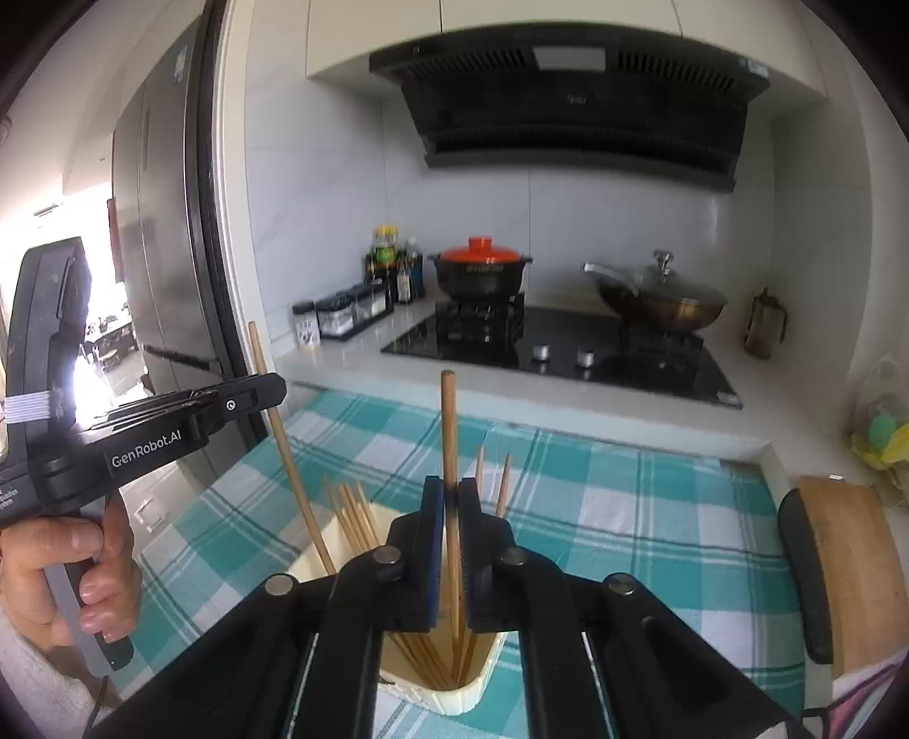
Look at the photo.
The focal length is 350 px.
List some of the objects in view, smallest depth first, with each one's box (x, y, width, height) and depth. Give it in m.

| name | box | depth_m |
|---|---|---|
| spice jar | [291, 301, 29, 46] | 0.734 |
| black pot | [430, 255, 102, 46] | 0.749 |
| black gas stove | [382, 294, 360, 115] | 0.786 |
| spice jar | [315, 293, 39, 44] | 0.789 |
| spice jar | [348, 284, 25, 39] | 0.871 |
| spice jar | [368, 281, 19, 35] | 0.940 |

